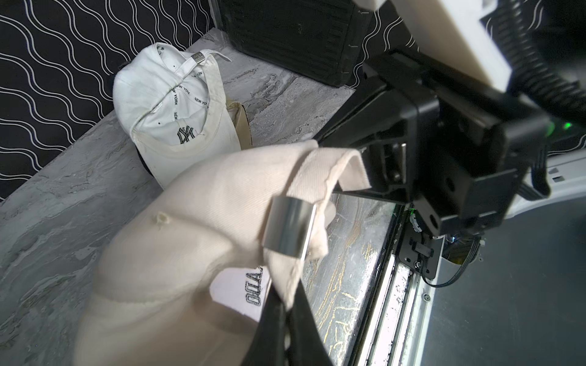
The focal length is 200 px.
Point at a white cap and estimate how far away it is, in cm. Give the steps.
Position in the image: (169, 97)
Endpoints: (126, 132), (222, 83)
Apparent size = sqrt((222 - 126)**2 + (132 - 83)**2) = 108 px
Physical size ~ 18.3 cm
Depth = focal length * physical size / apparent size = 200 * 18.3 / 108 = 33.9 cm
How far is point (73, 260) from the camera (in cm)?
37.0
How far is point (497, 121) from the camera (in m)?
0.09
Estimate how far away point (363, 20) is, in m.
0.42
